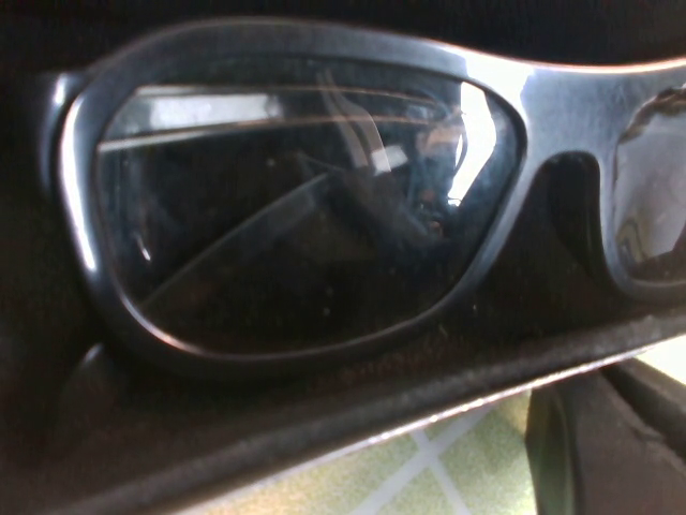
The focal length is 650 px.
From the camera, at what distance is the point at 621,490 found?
71 millimetres

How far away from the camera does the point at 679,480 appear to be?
0.073m

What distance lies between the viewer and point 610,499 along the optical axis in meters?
0.069

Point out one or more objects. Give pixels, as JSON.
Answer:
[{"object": "glasses", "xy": [323, 205]}]

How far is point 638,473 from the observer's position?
7.5 centimetres

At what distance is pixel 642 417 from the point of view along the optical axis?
0.290ft

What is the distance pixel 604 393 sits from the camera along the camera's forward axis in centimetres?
9.4

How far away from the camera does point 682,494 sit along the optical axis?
0.070 m
